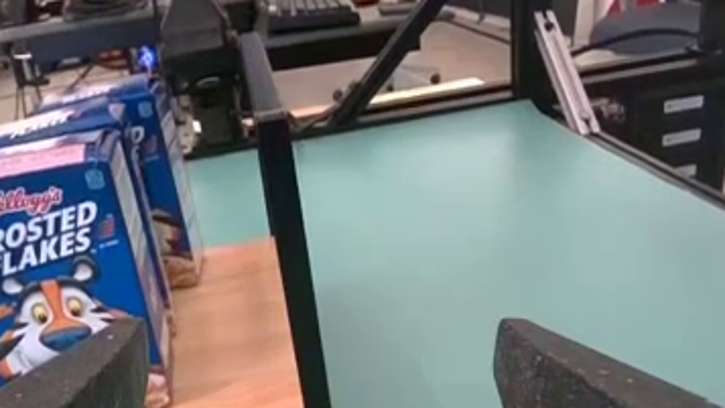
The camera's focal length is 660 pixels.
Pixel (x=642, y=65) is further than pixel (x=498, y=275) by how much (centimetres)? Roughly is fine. 33 cm
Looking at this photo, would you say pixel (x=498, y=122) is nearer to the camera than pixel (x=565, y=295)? nope
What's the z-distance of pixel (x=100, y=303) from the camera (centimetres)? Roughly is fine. 26 cm
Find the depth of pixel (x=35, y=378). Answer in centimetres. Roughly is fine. 7 cm
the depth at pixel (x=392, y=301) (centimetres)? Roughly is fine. 45 cm
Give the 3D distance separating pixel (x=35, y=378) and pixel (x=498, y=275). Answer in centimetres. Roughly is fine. 41 cm
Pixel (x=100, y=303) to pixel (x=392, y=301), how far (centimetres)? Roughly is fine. 22 cm
